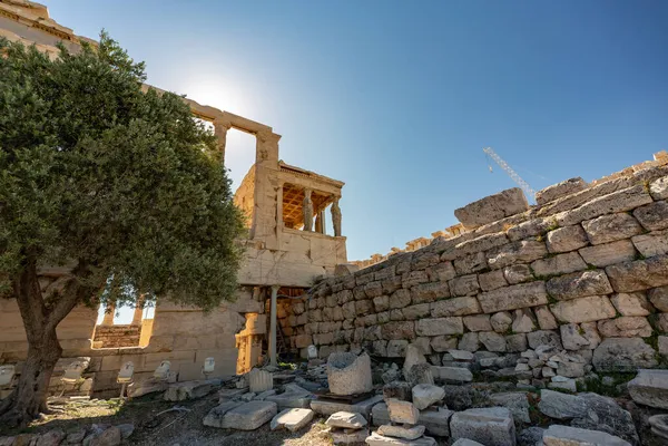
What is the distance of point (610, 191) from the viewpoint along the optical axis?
5.09m

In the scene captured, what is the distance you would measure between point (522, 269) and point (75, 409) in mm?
9494

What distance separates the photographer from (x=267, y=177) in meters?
14.1

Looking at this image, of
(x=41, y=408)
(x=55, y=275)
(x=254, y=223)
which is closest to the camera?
(x=41, y=408)

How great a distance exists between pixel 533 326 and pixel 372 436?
133 inches

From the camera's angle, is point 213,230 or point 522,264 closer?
point 522,264

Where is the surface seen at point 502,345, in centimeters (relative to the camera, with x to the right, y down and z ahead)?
(305, 221, 575)

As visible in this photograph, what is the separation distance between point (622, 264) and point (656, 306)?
24.7 inches

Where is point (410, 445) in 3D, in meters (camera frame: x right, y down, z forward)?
(0.87, 2.55, 3.64)

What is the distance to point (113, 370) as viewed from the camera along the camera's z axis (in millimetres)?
8805

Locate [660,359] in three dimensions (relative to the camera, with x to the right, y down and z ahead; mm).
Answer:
(4258, 1777, 4141)

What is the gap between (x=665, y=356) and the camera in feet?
13.5

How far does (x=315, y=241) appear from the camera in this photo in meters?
13.9

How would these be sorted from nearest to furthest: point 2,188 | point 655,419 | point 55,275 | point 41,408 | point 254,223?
point 655,419
point 2,188
point 41,408
point 55,275
point 254,223

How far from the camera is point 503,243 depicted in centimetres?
615

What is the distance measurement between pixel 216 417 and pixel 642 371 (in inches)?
243

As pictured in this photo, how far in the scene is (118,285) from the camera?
644cm

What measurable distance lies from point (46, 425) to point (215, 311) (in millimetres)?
5221

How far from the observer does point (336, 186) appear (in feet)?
53.2

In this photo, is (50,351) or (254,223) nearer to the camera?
(50,351)

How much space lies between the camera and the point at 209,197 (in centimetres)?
809

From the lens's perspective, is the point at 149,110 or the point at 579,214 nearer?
the point at 579,214

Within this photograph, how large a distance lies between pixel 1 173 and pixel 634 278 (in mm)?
9712
